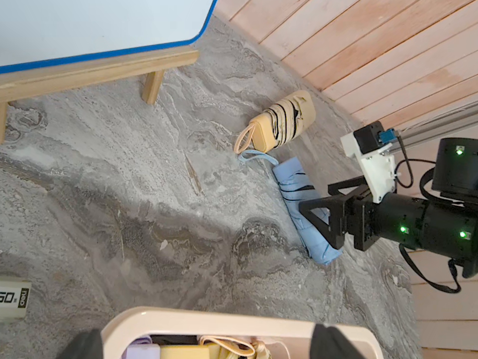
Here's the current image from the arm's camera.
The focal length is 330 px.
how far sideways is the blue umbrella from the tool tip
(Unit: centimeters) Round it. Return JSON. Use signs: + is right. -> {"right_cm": 14}
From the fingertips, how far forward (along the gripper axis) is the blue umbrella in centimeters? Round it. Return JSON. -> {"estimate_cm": 36}
